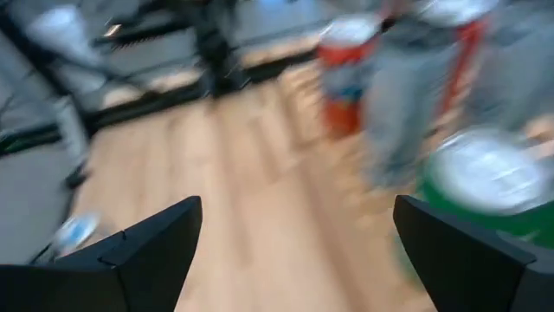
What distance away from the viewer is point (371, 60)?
19.9 cm

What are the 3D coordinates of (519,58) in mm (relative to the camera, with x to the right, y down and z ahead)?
(174, -70, 197)

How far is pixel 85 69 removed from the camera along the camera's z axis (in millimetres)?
633

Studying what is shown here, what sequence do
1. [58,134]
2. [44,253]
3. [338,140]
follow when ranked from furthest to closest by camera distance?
[58,134] → [44,253] → [338,140]

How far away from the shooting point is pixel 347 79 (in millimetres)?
279

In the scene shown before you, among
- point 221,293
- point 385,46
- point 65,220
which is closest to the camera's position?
point 385,46

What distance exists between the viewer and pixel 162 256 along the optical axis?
0.076m

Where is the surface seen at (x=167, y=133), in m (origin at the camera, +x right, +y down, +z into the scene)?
(-0.263, -0.061, 0.690)

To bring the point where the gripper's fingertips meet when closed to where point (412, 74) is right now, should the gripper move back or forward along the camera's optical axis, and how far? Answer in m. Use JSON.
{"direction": "forward", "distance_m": 0.074}

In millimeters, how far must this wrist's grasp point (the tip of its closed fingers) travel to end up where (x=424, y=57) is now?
139

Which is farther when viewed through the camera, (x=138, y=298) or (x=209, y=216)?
(x=209, y=216)

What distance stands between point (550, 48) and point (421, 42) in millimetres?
82

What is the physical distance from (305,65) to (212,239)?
1.754 ft

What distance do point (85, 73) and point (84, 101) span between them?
9.3 cm

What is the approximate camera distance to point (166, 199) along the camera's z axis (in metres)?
0.549

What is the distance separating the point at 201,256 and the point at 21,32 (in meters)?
0.561

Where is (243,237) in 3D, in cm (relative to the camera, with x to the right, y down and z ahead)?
(-5.2, 13.2, 46.9)

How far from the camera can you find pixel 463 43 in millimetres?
269

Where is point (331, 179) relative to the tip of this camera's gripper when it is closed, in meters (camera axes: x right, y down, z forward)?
(0.095, 0.022, 0.415)

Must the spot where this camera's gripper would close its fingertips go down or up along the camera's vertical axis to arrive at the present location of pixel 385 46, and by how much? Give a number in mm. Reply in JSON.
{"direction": "up", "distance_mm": 97}

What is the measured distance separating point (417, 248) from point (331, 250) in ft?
1.189

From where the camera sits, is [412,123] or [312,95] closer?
[412,123]

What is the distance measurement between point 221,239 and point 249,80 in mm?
459

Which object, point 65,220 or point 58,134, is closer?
point 65,220

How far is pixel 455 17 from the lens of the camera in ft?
0.869

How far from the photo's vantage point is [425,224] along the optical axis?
0.087 m

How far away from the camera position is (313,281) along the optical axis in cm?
40.6
